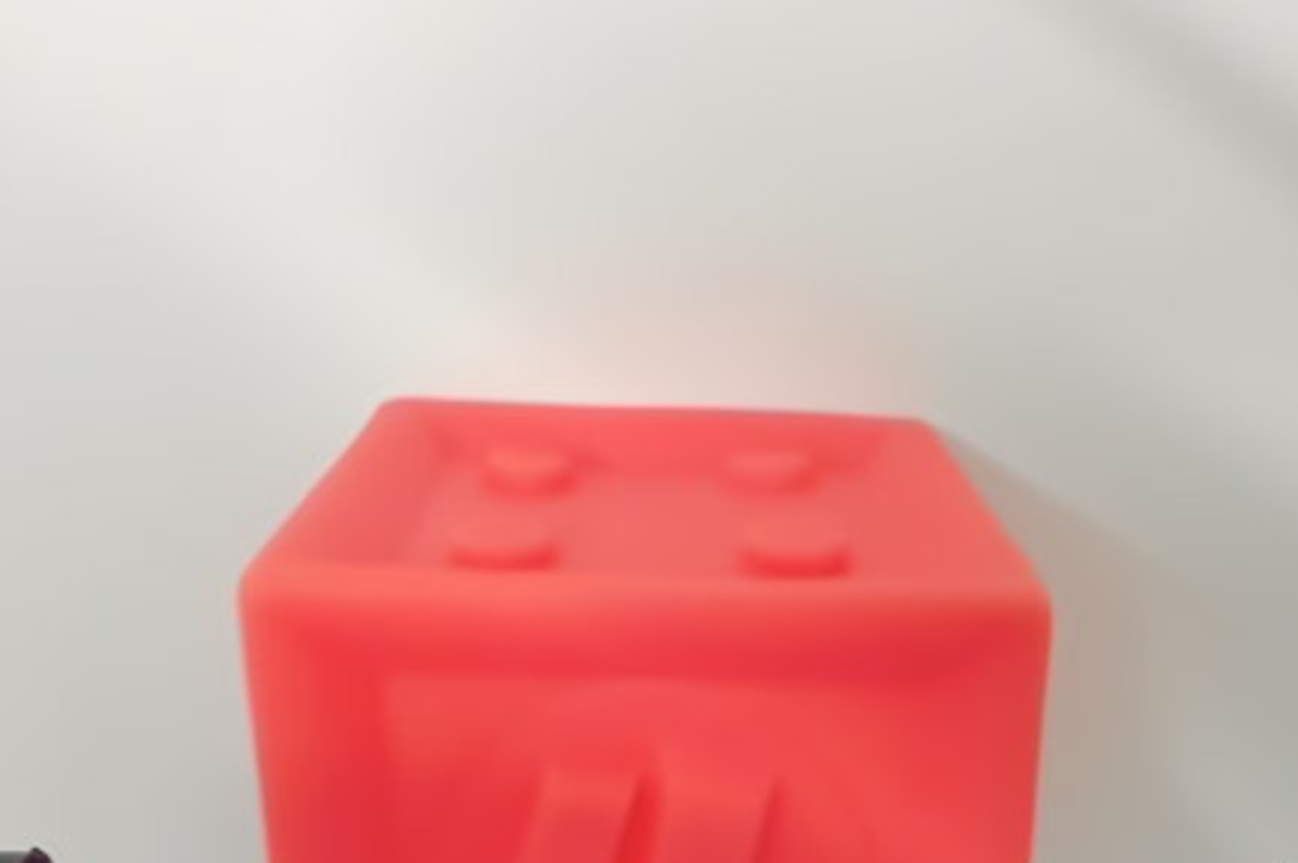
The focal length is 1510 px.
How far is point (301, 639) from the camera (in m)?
0.098
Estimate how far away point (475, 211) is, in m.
0.138
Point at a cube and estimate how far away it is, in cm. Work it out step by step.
Location: (649, 705)
Edge pixels: (265, 809), (1032, 809)
Apparent size = 1032 − 265 = 767 px
Real size ≈ 5.3 cm
Depth = focal length × real size / apparent size = 1510 × 5.3 / 767 = 10.4 cm
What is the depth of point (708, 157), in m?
0.136
